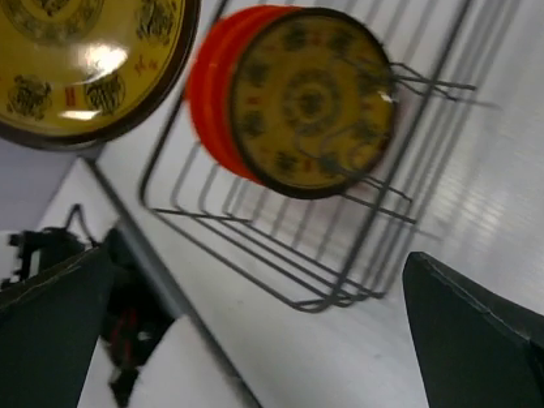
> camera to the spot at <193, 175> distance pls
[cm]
around 60 cm
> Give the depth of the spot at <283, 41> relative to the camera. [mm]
around 375 mm
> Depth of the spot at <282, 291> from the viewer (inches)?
around 18 in
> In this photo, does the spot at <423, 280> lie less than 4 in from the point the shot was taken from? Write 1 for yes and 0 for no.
0
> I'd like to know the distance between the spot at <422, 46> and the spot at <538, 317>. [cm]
around 38 cm
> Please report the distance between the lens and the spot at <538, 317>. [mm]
around 93 mm
